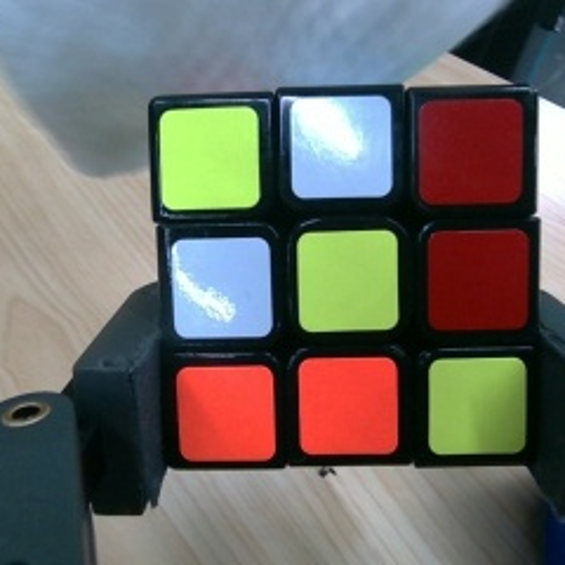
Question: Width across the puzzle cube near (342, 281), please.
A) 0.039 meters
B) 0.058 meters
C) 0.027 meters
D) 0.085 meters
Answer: B)

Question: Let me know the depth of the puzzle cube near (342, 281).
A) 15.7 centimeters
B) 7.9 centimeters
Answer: B)

